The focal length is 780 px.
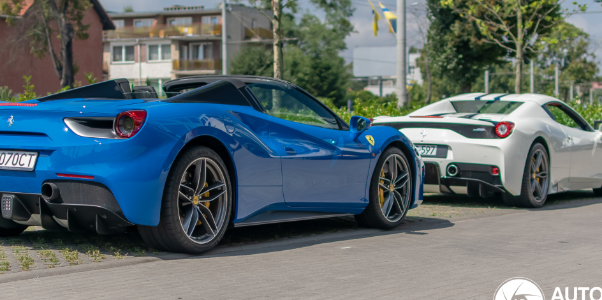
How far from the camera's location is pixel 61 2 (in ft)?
148

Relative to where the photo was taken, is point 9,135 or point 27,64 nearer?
point 9,135

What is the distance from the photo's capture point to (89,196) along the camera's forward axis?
5.03 meters

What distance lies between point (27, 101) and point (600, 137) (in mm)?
8066

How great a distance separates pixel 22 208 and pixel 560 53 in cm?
7812

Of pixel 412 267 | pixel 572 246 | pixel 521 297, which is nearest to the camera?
pixel 521 297

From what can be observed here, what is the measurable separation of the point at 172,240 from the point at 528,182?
525 cm

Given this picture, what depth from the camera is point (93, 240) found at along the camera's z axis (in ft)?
19.8

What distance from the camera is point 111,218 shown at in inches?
200

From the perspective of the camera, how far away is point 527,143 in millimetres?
9100

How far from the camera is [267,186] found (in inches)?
236

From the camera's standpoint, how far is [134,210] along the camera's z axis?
5.03 meters

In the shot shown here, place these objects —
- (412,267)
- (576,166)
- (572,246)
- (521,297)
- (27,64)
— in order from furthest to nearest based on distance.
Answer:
(27,64) → (576,166) → (572,246) → (412,267) → (521,297)

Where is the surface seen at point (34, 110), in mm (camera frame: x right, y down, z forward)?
(-1813, -267, 5269)

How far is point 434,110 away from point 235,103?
4.79 meters

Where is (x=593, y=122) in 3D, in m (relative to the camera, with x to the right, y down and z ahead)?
(5.51, -0.52, 14.81)

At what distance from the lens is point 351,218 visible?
818cm

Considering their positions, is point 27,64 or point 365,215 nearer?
point 365,215

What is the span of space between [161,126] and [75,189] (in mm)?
689

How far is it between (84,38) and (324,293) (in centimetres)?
4381

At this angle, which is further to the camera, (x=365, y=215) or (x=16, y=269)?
(x=365, y=215)

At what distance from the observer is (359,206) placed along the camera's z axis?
23.3 ft

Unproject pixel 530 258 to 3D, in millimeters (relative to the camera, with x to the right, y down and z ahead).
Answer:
(1708, 808, 5860)
